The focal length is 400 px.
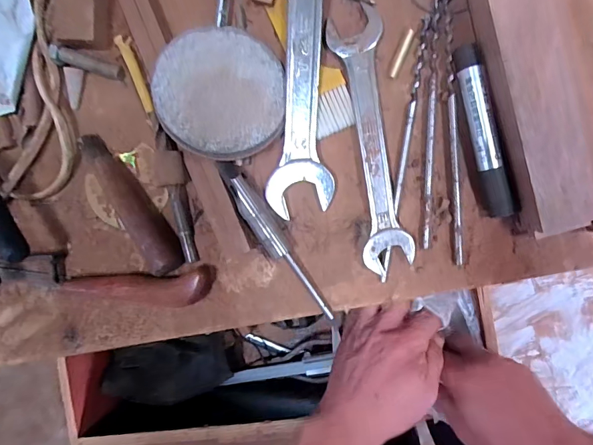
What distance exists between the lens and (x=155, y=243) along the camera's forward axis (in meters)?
0.320

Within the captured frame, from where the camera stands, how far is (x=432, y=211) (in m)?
0.296

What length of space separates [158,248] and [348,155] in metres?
0.166

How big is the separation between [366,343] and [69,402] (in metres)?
0.339

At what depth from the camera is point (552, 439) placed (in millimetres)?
273

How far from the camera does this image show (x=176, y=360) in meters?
0.479

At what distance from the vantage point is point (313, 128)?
0.300m

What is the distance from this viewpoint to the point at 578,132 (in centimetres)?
24.9

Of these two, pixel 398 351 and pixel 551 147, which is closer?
pixel 551 147

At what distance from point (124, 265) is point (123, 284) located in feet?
0.067

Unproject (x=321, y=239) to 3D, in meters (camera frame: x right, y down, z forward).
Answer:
(0.021, 0.014, 0.314)

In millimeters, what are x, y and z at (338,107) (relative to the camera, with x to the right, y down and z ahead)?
(33, -87, 301)

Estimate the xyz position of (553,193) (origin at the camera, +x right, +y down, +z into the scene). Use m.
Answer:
(0.170, -0.019, 0.251)

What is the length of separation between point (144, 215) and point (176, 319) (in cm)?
8.9

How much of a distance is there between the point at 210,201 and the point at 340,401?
19.0cm

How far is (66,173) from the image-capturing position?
1.118ft

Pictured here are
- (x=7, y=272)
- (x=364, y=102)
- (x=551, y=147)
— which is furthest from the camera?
(x=7, y=272)

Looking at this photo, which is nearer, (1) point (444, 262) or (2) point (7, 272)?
(1) point (444, 262)

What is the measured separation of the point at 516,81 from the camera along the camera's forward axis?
248mm

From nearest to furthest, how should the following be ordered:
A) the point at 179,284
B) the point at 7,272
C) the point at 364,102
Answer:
the point at 364,102, the point at 179,284, the point at 7,272

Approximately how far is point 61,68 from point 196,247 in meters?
0.182

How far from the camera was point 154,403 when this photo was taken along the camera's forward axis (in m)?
0.500

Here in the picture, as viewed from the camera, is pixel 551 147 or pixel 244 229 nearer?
pixel 551 147
